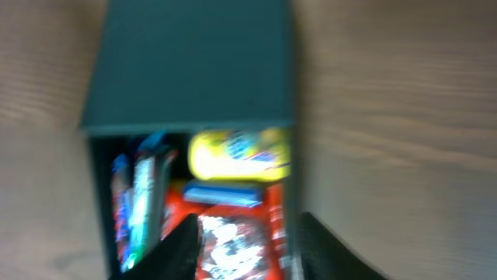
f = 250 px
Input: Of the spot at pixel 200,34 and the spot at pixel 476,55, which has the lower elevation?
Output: The spot at pixel 476,55.
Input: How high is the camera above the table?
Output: 11.3 in.
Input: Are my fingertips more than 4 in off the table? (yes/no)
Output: Yes.
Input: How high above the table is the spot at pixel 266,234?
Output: 2.5 in.
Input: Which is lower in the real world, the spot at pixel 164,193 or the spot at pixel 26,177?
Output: The spot at pixel 26,177.
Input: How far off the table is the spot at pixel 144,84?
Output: 2.5 in.
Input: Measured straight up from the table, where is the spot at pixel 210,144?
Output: 2.2 in.
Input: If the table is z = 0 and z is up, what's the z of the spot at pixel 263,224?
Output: 2.5 in.
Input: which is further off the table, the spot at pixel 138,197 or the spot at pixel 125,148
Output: The spot at pixel 138,197.
